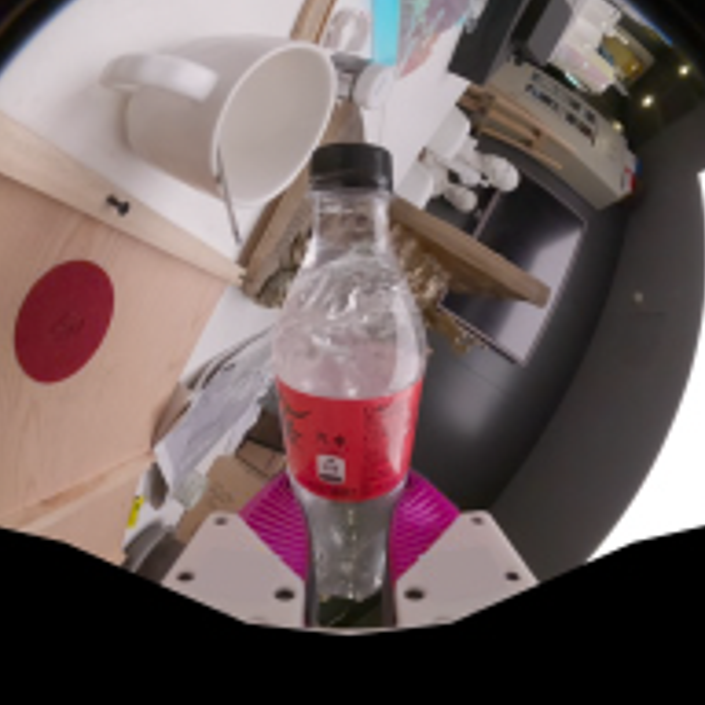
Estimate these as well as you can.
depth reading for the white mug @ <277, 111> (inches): 5.6
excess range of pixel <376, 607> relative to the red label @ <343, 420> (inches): 110.3
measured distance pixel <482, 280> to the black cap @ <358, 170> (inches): 18.6
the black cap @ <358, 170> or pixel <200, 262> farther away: pixel <200, 262>
